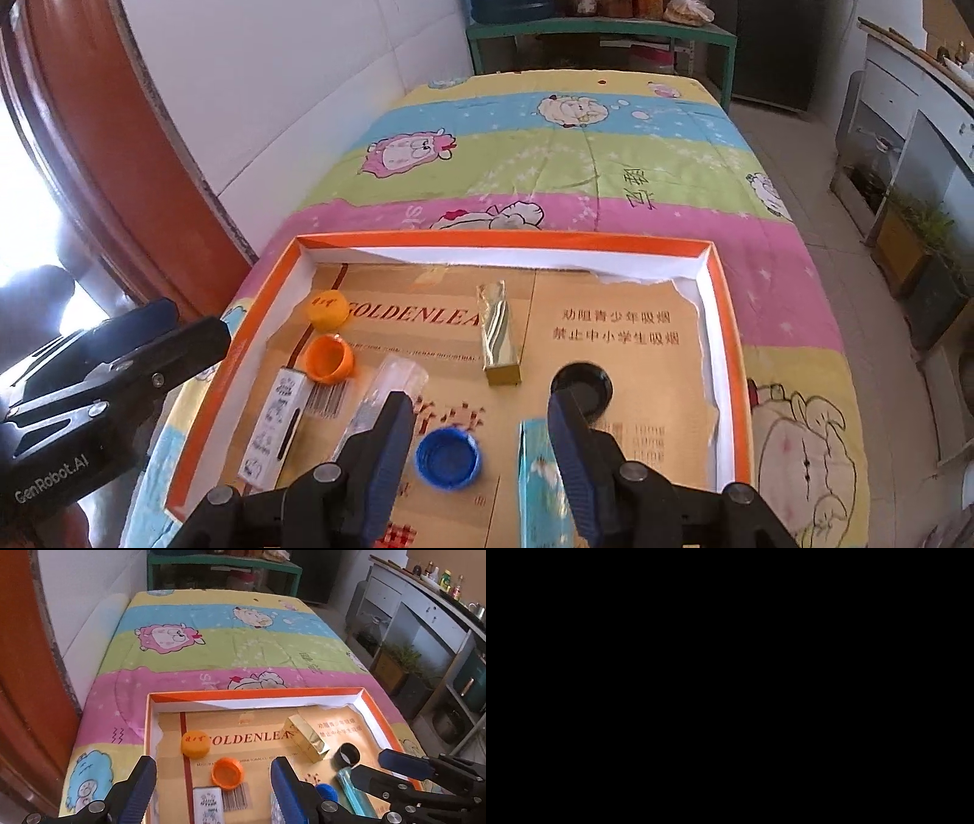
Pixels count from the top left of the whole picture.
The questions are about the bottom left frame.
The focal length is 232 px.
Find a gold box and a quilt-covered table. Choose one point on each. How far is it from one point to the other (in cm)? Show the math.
Gold box: at (307, 737), depth ≈ 23.6 cm
Quilt-covered table: at (219, 638), depth ≈ 40.7 cm
Difference in the image plane ≈ 17.8 cm
Depth difference = 40.7 - 23.6 = 17.1 cm
Straight-line distance = √(difference in the image plane² + depth difference²) = √(17.8² + 17.1²) = 24.7 cm
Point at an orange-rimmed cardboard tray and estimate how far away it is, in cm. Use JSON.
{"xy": [258, 694], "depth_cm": 26.8}
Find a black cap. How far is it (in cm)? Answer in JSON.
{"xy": [346, 755], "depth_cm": 22.8}
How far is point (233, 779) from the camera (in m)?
0.20
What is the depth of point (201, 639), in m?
0.40
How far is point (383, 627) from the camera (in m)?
1.21
